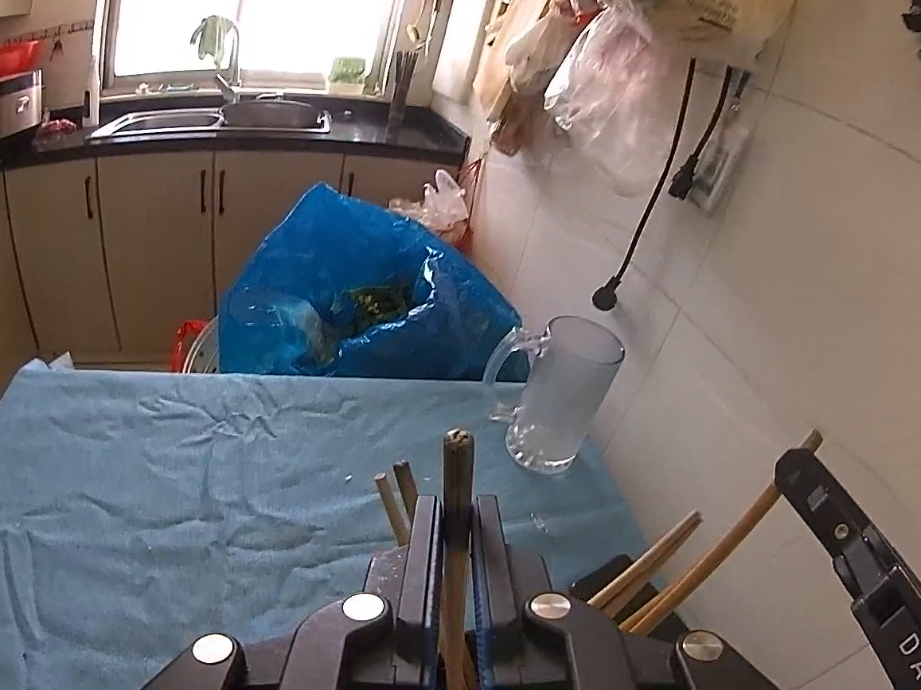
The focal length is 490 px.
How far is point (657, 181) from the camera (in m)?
0.561
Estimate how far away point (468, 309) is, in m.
0.715
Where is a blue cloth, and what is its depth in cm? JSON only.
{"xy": [136, 513], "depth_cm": 34.8}
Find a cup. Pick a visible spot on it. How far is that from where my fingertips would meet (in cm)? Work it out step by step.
Where the fingertips would meet: pixel (456, 511), depth: about 13.1 cm
Cup: pixel (579, 356), depth: about 42.7 cm
Ahead = object depth - fingertip depth = 42.7 - 13.1 = 29.6 cm
Right of the fingertips: about 10.8 cm
Down from the fingertips: about -6.0 cm
Straight-line distance = sqrt(ahead^2 + right^2 + down^2) = sqrt(29.6^2 + 10.8^2 + (-6.0)^2) = 32.1 cm
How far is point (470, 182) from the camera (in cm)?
124.9
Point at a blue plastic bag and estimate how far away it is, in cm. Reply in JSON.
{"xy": [353, 266], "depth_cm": 75.6}
